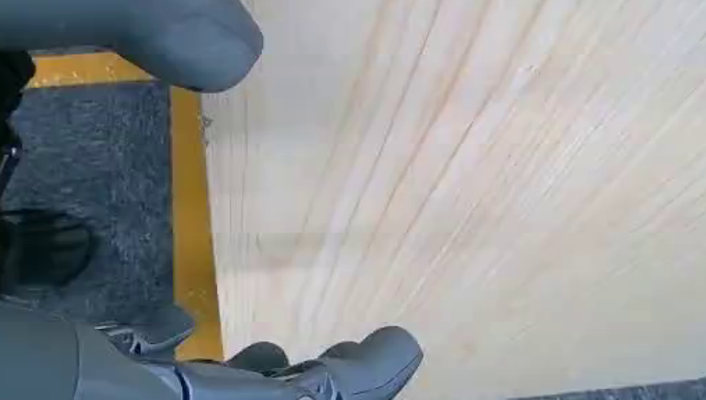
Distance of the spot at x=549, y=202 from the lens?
25.6 centimetres
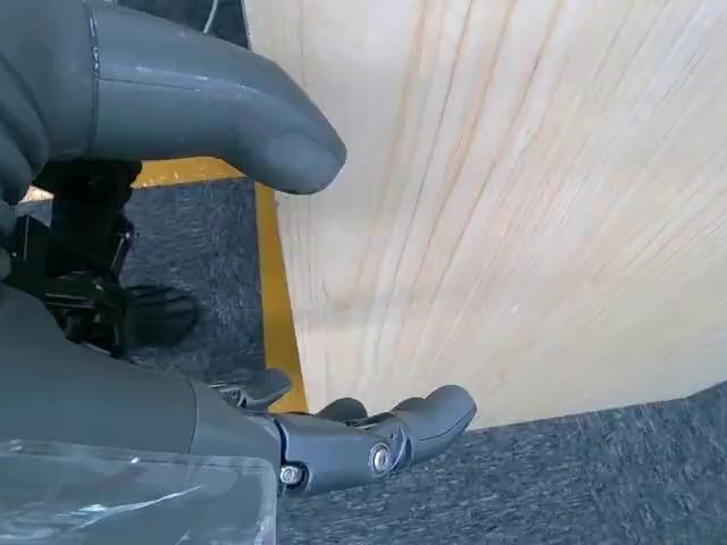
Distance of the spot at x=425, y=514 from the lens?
64.0 centimetres
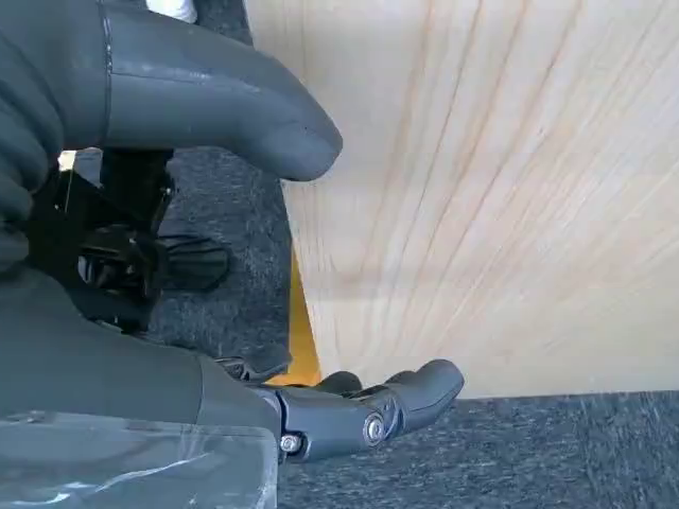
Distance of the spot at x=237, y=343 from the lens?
72.1 centimetres
